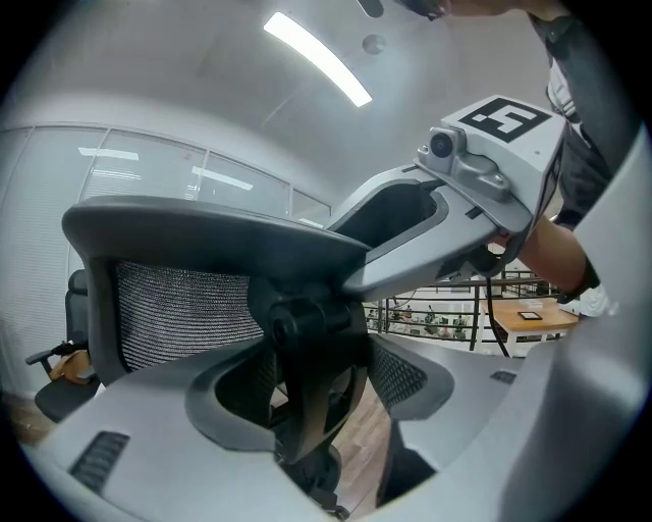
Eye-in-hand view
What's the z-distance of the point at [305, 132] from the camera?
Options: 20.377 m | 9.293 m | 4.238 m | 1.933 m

1.933 m

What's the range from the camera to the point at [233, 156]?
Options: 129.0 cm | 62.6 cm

129.0 cm

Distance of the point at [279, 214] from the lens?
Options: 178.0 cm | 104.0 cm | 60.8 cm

178.0 cm

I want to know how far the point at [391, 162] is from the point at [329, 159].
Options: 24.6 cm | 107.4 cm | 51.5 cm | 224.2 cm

107.4 cm

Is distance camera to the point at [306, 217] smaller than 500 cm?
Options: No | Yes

Yes

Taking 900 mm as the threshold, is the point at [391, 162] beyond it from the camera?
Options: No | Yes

Yes

